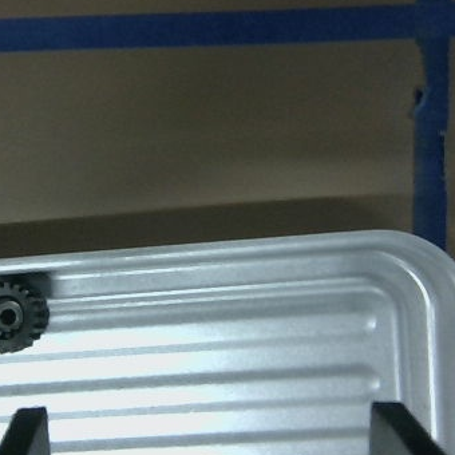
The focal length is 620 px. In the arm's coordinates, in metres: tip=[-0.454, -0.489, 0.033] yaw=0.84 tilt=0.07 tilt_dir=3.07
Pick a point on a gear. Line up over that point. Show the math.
Gear: pixel (11, 317)
Going straight down, the gripper lands at: (203, 382)
Gap right in the picture ≈ -0.058 m
Gap up in the picture ≈ 0.023 m
Picture right, in the arm's axes = (cos(yaw), sin(yaw)) = (cos(0.84), sin(0.84)) = (0.667, 0.745)
Picture up, in the arm's axes = (-sin(yaw), cos(yaw)) = (-0.745, 0.667)
Move = gap right · picture right + gap up · picture up = -0.058 · (0.667, 0.745) + 0.023 · (-0.745, 0.667) = (-0.056, -0.028) m
Target = tip + move = (-0.454, -0.489) + (-0.056, -0.028) = (-0.510, -0.517) m
Distance to move = √((-0.056)² + (-0.028)²) = 0.063 m
Already lined up (within 0.02 m)? 0.063 ≥ 0.02, so no
